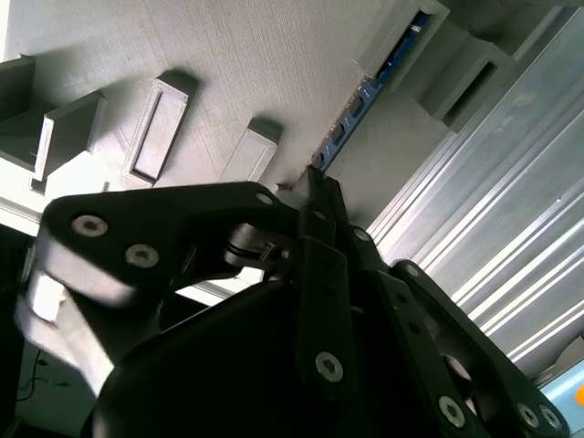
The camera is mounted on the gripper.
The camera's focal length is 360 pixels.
How far apart are the spot at pixel 344,112 and the spot at pixel 281,21 in real space, point to point? I need it in m. Format: JSON
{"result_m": 0.049}

How far apart are the spot at pixel 192,120 and the spot at pixel 235,312 in real space, point to point? I need it in m. Format: JSON
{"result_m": 0.133}

How far apart are the spot at pixel 97,129 and the spot at pixel 447,329 in real space, point to point? I need it in m. Format: JSON
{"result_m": 0.188}

The spot at pixel 235,312: more than 0.04m from the lens or not? Format: JSON
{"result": true}

